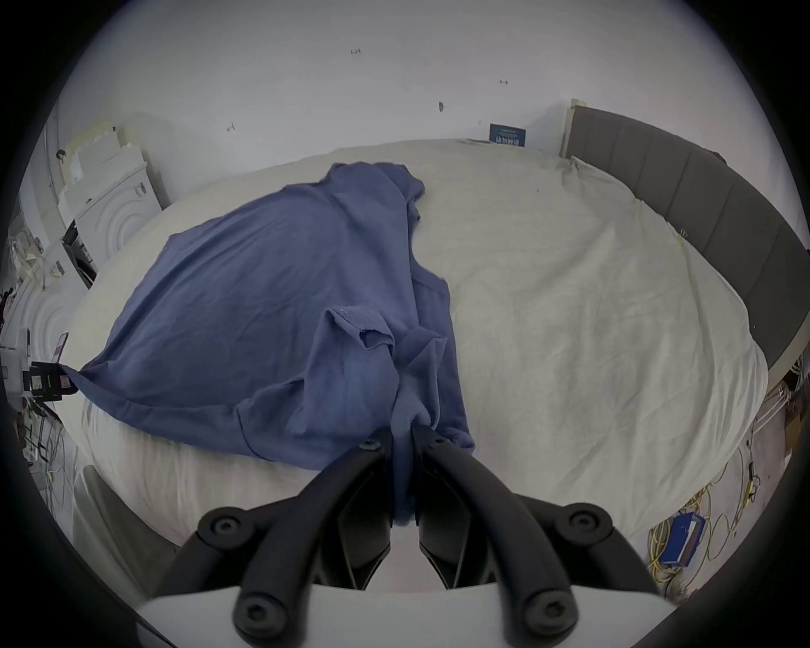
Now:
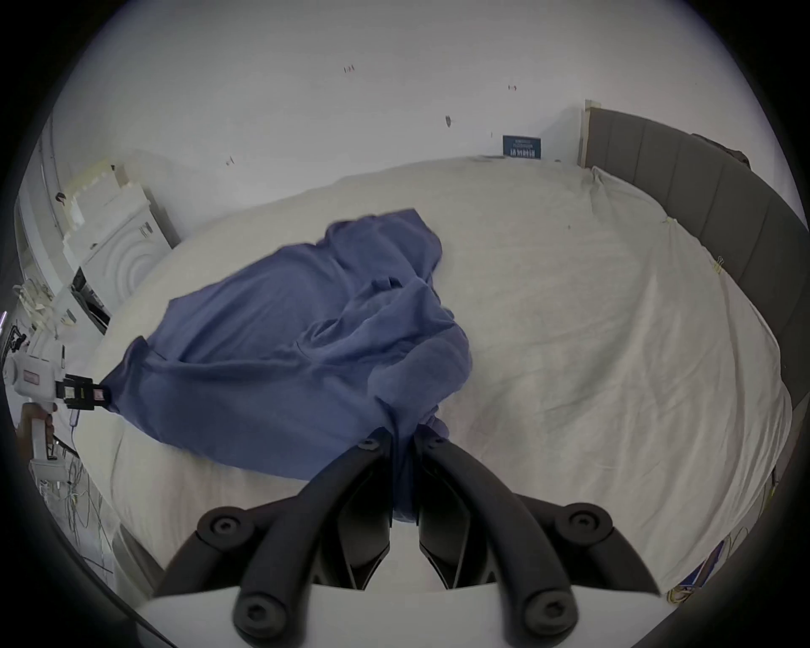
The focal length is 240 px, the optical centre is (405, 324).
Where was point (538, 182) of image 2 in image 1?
[516, 161]
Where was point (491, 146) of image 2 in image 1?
[478, 132]
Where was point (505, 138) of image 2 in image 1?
[492, 126]
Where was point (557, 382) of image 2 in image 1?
[520, 275]
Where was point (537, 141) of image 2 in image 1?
[522, 131]
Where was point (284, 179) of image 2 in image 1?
[281, 148]
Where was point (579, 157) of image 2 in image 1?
[561, 150]
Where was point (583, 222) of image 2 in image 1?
[552, 189]
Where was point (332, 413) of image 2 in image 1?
[326, 284]
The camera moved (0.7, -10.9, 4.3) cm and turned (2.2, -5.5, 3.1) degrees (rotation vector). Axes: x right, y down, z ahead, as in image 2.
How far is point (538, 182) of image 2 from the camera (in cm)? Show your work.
Same point in image 1: (516, 161)
Lens distortion: too large to triangulate
Depth by eye ≈ 51.0 cm
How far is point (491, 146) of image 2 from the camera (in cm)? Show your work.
Same point in image 1: (478, 132)
Lens distortion: too large to triangulate
Depth by eye ≈ 75.8 cm
